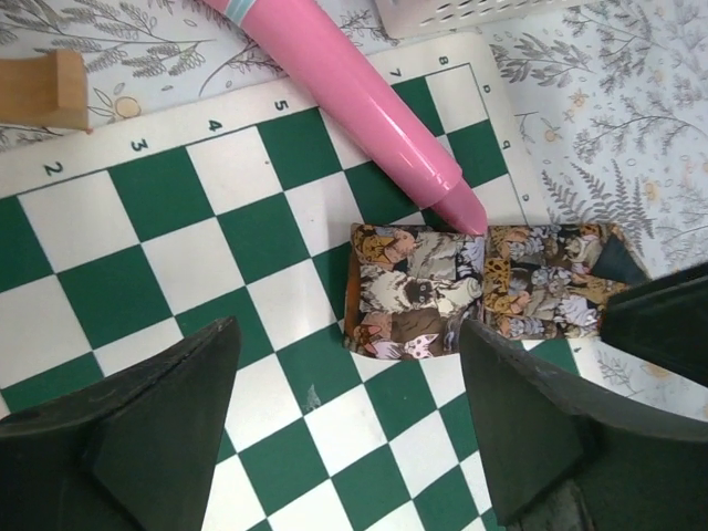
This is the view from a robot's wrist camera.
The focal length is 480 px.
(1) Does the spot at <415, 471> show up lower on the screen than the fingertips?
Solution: yes
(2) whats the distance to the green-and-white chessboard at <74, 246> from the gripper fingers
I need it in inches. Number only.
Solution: 5.4
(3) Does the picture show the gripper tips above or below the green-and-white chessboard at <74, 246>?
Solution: below
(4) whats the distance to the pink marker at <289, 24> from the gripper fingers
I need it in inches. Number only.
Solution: 6.0
